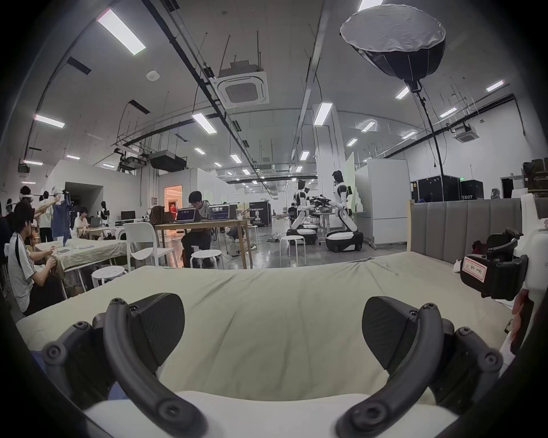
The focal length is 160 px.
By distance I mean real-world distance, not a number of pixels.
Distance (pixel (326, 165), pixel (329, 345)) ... 6.1 m
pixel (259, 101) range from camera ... 2.9 m
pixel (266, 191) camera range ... 8.0 m
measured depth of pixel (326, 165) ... 5.7 m
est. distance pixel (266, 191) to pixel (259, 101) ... 5.2 m
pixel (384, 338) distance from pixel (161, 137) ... 8.6 m
